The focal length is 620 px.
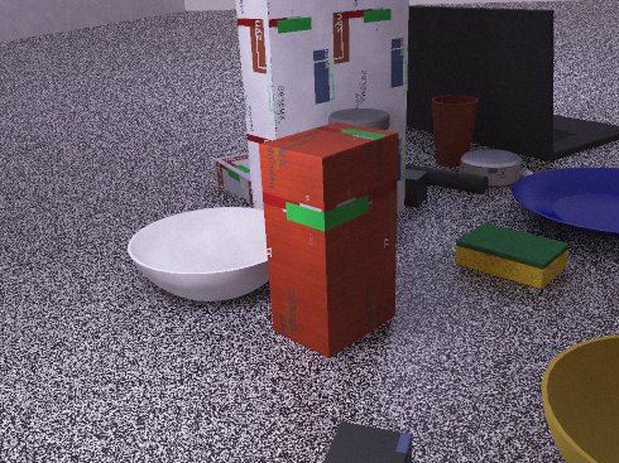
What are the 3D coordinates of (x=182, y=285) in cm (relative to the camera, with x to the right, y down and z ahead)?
(-11.5, 4.9, 56.2)

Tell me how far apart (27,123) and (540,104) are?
3.588 ft

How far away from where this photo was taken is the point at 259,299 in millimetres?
609

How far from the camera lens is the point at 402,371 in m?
0.490

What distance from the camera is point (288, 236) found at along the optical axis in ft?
1.630

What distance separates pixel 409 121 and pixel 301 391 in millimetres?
849

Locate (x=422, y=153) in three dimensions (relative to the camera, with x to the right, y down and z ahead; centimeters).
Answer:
(19.2, -13.2, 106.1)

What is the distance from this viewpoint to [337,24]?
657 mm

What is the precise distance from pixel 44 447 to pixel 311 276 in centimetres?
22.7

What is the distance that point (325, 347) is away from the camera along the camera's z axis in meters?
0.508

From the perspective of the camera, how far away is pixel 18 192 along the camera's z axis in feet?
3.137

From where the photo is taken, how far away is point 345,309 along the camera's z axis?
0.509 metres

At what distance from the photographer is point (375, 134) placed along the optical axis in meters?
0.500
